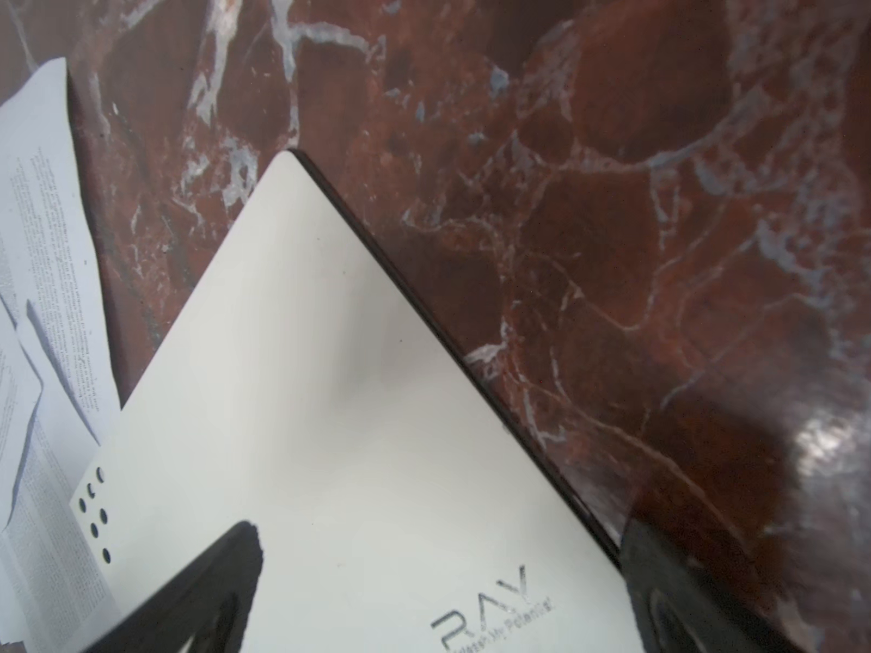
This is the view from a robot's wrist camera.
Give the horizontal offset in the image from the fingertips to the paper seen at (6, 171). Measure in cm. Just the number. Use signs: + is left.
28
In gripper-forward terms, how far away is the paper seen at (6, 171) from the tips? Measure in cm. Just the number.
20
Does the hand have to go higher or lower in its camera image to point at the paper seen at (6, 171)?
up
